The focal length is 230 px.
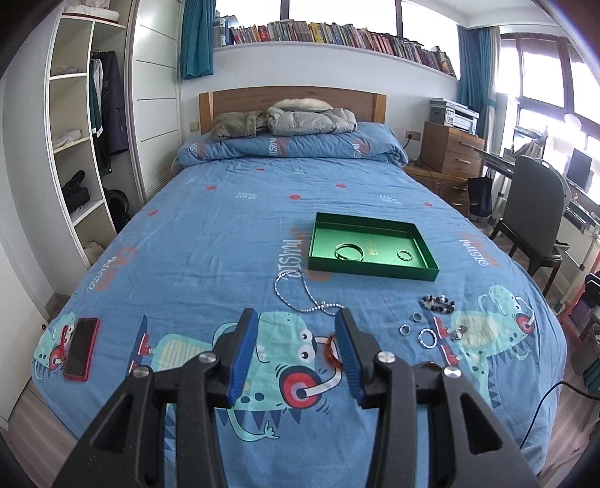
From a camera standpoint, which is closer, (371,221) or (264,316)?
(264,316)

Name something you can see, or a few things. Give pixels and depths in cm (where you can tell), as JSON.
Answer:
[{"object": "red phone", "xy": [81, 347]}, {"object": "chair", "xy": [536, 210]}, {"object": "green tray", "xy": [371, 271], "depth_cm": 47.1}, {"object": "wooden dresser", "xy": [450, 150], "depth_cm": 148.0}, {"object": "amber bangle", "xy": [328, 350]}, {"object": "silver necklace", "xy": [296, 293]}]

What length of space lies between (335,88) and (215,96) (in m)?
0.99

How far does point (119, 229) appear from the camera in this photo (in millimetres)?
1200

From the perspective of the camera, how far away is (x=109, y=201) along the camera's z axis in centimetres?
107.8

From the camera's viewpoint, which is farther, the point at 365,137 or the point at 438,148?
the point at 438,148

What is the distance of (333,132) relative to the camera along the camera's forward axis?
134.8 centimetres

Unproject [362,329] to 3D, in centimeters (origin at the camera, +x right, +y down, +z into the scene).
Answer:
(11.4, 13.2, 37.5)

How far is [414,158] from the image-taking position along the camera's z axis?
1904 mm

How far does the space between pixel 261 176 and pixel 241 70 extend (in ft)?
4.06

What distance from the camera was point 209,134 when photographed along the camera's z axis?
1.35m

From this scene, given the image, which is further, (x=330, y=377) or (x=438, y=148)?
(x=438, y=148)

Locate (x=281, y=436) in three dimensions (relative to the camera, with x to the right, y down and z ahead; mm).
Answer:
(-20, 245, 236)

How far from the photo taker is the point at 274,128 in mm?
1281

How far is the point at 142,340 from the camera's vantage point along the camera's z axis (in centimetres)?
33.6

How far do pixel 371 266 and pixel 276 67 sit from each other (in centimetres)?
184.4

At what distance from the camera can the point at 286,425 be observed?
24.9cm

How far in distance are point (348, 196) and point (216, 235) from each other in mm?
520
